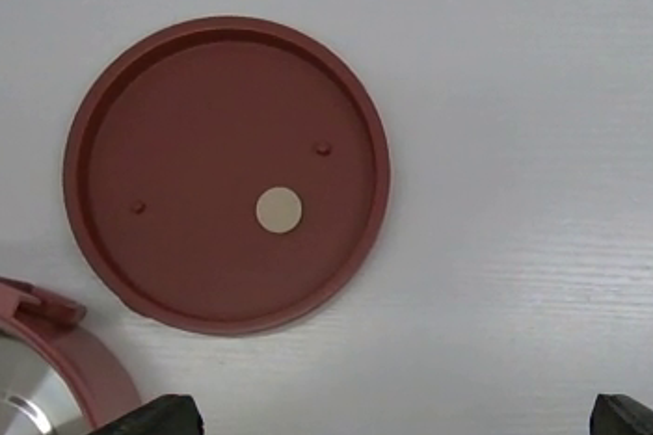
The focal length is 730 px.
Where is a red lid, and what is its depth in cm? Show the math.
Location: (227, 173)
Edge pixels: (65, 163), (388, 188)
Apparent span = √((388 - 65)² + (188 - 163)²) = 324 px
Physical span ≈ 14.4 cm
Distance = focal length × physical span / apparent span = 730 × 14.4 / 324 = 32.4 cm
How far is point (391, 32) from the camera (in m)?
0.35
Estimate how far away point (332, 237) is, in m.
0.33
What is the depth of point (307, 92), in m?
0.34
